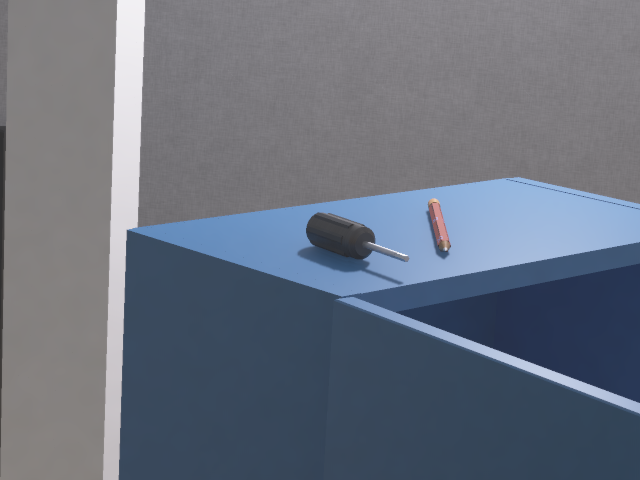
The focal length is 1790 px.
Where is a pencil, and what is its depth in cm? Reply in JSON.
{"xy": [439, 225], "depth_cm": 119.1}
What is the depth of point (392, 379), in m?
0.981
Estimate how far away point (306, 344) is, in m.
1.048
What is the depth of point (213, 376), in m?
1.113
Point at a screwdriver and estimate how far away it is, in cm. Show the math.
Pixel: (345, 237)
Edges: (352, 257), (363, 224)
Span in the image = √((363 - 352)² + (257 - 224)²) = 35 px
True span ≈ 2.1 cm
Distance from the camera = focal length × true span / span in the image = 1790 × 2.1 / 35 = 107.4 cm
